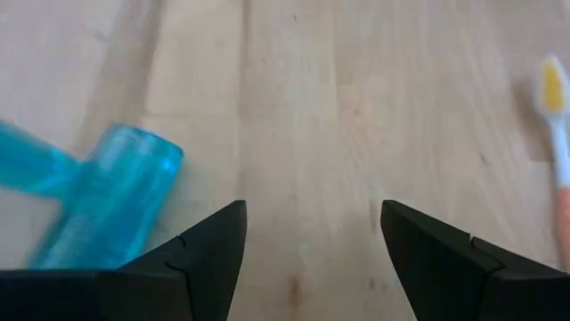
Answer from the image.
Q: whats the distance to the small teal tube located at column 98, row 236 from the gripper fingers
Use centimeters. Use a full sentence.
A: The distance separating the small teal tube located at column 98, row 236 from the fingertips is 7.7 cm.
